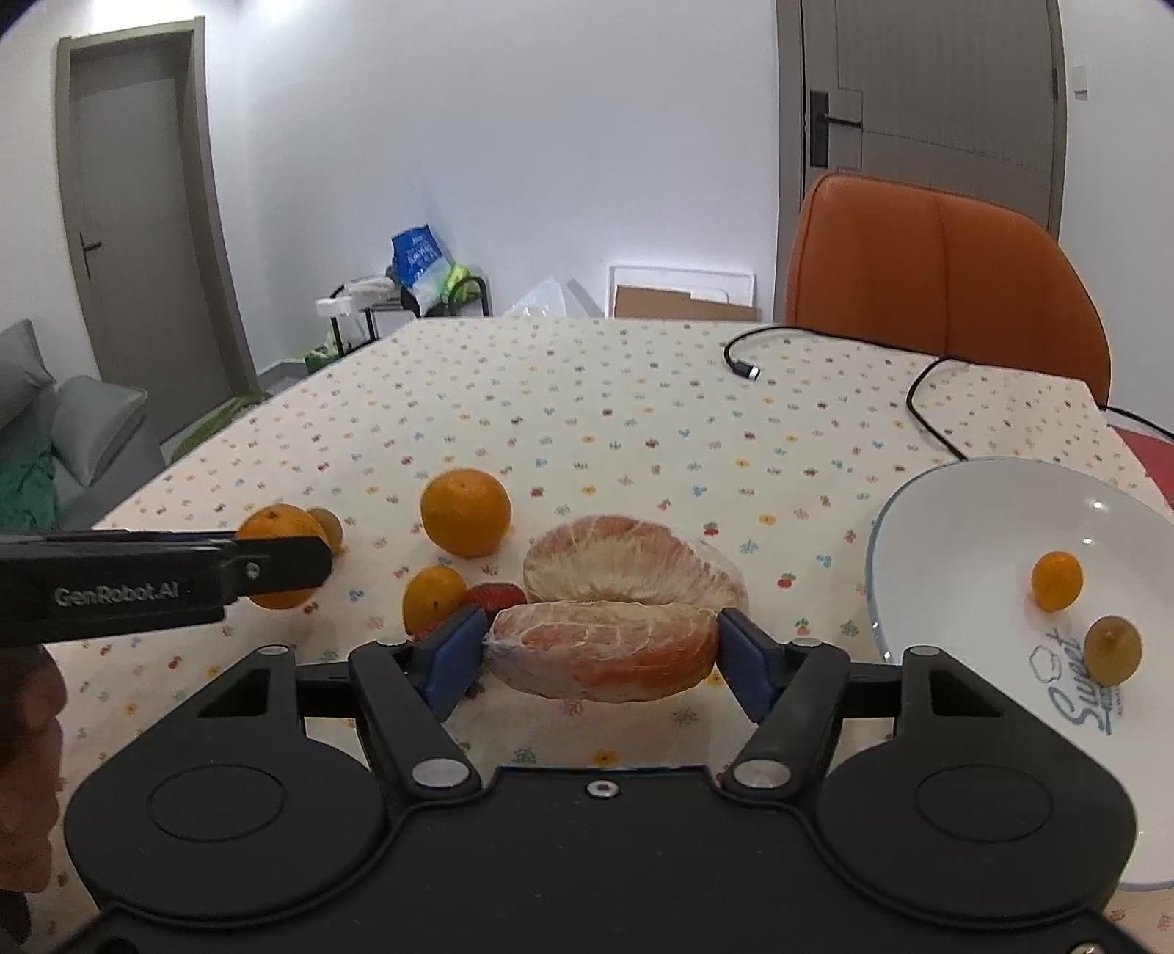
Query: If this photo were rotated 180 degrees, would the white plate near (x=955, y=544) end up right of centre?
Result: no
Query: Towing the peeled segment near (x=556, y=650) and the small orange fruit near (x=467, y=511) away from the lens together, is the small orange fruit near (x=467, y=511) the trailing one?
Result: no
